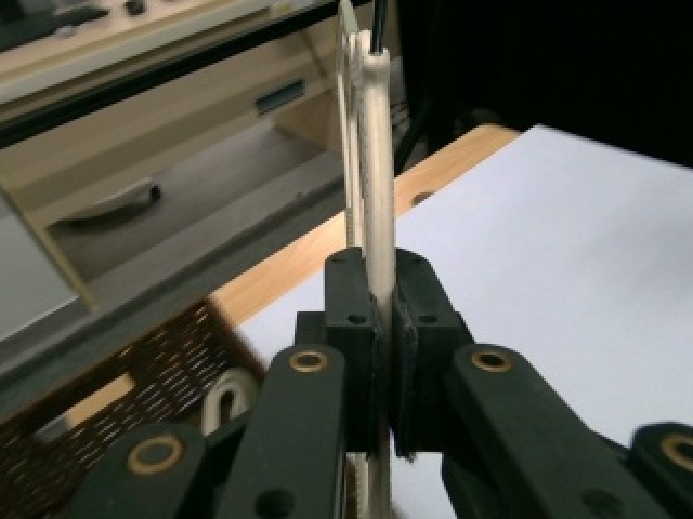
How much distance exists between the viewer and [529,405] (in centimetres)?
6.3

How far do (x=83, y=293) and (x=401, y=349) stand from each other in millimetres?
1609

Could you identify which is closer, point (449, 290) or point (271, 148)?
point (449, 290)

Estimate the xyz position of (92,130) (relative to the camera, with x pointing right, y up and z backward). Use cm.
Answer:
(-72.0, 36.5, -129.1)

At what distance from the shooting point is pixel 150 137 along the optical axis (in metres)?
1.409

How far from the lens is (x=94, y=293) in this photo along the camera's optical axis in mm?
1541

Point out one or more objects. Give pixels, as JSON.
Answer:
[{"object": "hanger", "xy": [375, 163]}]

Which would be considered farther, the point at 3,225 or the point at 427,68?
the point at 427,68

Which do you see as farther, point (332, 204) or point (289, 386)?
point (332, 204)

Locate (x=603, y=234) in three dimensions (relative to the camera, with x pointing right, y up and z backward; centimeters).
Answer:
(31.0, 3.0, -58.0)

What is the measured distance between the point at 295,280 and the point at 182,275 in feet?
3.466

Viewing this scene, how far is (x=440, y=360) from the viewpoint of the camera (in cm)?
8.0

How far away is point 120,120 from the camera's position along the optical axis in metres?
1.326

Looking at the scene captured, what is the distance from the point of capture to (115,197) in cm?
178.9

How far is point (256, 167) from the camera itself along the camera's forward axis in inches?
79.31

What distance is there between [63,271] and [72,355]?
0.834ft

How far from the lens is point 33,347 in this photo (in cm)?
139.5

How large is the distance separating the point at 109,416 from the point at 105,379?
0.146 feet
